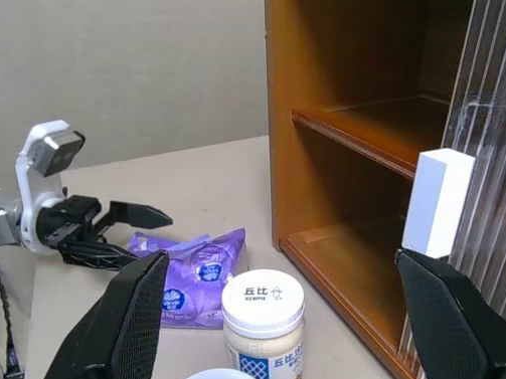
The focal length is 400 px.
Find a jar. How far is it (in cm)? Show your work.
Location: (263, 301)
Edge pixels: (226, 339), (302, 339)
Size in pixels = 302 - 226 = 76 px
Physical size ≈ 4.6 cm
Distance = focal length × physical size / size in pixels = 400 × 4.6 / 76 = 24.2 cm
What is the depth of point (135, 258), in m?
0.36
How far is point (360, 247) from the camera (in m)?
0.38
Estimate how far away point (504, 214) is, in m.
0.17
